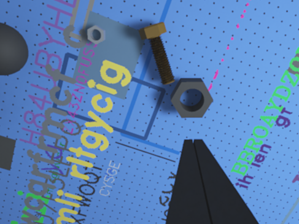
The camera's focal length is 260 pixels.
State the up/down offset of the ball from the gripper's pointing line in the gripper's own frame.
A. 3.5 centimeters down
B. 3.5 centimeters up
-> B
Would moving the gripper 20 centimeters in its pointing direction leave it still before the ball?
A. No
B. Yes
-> A
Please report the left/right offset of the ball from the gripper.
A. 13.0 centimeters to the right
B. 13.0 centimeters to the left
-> B
